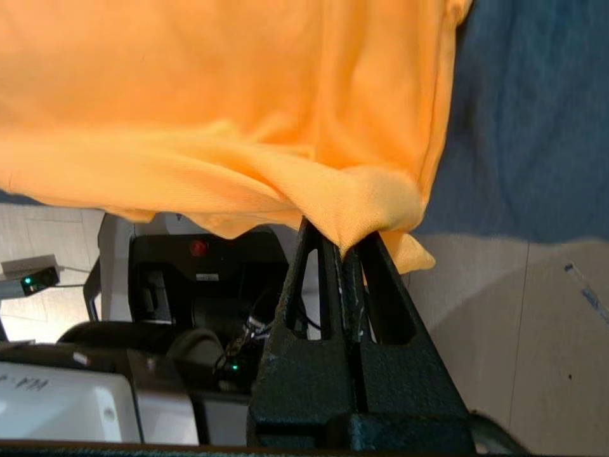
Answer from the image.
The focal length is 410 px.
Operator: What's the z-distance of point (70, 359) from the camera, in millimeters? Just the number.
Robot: 387
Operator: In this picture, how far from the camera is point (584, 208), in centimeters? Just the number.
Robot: 19.8
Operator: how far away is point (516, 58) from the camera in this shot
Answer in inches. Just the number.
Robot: 6.6
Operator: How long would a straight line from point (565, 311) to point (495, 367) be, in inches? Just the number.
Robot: 6.8
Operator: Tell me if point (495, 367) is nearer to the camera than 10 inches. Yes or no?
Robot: no
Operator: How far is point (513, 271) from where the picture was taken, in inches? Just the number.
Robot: 29.9
